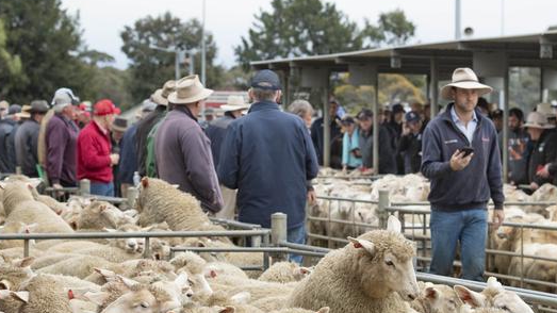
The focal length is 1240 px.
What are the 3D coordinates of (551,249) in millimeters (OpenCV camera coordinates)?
(2484, 849, 11238)

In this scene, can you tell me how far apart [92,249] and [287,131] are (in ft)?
6.18

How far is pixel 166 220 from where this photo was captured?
33.6ft

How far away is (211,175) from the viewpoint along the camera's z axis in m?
10.5

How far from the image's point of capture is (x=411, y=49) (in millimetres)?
18757

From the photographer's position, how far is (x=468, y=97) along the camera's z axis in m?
9.63

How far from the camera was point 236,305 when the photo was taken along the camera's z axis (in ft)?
20.7

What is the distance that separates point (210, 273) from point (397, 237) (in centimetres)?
173

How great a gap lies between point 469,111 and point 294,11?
65.1m

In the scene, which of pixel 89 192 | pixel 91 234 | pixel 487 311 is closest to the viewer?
pixel 487 311

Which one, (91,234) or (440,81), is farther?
(440,81)

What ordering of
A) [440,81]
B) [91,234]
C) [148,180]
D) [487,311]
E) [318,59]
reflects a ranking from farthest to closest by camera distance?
[440,81], [318,59], [148,180], [91,234], [487,311]

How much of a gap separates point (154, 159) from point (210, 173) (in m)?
1.08

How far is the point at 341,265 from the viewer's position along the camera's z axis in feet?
22.4

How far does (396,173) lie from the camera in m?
21.4

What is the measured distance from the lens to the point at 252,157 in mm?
10052

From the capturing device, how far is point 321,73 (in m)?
24.2

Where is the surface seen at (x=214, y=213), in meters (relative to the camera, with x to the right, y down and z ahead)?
(-0.56, 0.50, 10.95)

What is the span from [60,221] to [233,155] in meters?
2.25

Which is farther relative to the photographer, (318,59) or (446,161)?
(318,59)

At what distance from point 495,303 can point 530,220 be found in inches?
245

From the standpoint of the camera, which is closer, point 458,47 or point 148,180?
point 148,180

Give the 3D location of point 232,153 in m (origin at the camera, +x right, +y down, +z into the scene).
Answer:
(-0.37, -0.02, 10.09)
